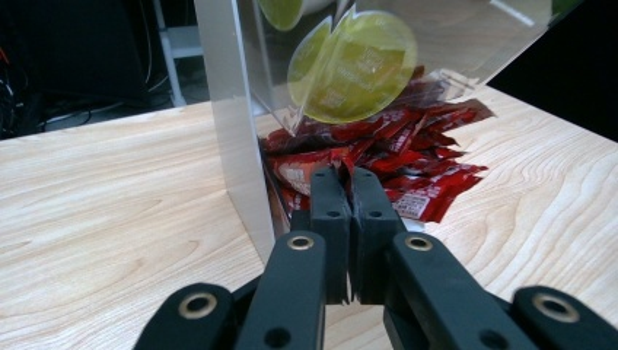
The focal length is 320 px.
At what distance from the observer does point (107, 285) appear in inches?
8.80

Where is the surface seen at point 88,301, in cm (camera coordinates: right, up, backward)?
(-15.1, -8.6, -21.4)

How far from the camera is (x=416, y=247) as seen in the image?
72 mm

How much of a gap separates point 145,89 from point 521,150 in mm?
1513

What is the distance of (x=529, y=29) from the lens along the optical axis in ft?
0.463

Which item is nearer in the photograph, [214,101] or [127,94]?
[214,101]

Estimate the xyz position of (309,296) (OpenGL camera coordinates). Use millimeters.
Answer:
(0, -22, -56)

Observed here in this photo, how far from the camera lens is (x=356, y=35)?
110 millimetres

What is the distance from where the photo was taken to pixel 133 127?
38.1cm

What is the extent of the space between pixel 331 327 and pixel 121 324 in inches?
5.36

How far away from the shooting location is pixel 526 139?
40.3 centimetres

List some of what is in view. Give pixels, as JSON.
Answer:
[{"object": "red packet", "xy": [306, 174]}]

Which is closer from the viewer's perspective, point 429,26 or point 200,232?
point 429,26

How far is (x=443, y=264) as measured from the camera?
65mm

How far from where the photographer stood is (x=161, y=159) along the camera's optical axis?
1.103 ft

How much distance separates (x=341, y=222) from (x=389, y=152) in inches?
3.92

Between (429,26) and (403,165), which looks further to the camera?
(403,165)

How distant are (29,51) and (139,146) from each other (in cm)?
153.8
